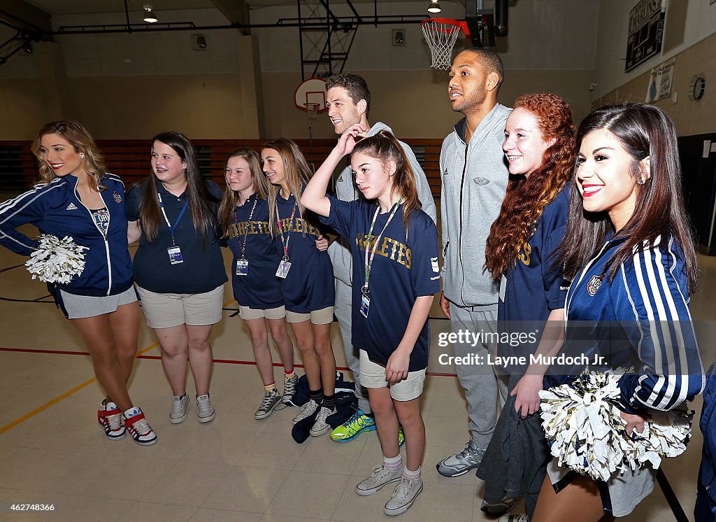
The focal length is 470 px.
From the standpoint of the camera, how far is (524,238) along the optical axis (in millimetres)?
1764

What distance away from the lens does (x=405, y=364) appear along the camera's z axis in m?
2.07

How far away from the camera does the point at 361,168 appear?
208 cm

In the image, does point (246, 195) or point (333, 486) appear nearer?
point (333, 486)

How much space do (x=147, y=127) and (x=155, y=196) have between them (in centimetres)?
1560

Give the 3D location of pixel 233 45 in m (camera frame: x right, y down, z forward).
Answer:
(-4.16, -7.17, 15.56)

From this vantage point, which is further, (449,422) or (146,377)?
(146,377)

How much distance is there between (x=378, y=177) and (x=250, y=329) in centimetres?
158

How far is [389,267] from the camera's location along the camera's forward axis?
2094 millimetres

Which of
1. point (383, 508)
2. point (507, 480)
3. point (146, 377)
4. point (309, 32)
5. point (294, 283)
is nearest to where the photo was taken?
point (507, 480)

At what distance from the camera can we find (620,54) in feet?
37.6

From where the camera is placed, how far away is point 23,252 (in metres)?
2.74

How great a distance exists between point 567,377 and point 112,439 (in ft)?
9.15

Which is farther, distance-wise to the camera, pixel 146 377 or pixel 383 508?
pixel 146 377

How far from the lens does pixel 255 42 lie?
15.3m

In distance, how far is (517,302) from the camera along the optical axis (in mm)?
1820

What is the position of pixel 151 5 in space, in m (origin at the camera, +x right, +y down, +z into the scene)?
(-6.53, -8.08, 14.77)

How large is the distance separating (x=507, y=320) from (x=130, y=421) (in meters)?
2.44

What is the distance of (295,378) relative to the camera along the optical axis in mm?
3410

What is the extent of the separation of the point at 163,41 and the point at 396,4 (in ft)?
25.7

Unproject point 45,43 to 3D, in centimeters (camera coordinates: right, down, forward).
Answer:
(-1061, -738, 1588)

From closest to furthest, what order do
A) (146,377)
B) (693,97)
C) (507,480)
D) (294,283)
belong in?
(507,480)
(294,283)
(146,377)
(693,97)

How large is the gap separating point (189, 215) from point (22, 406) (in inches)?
78.6
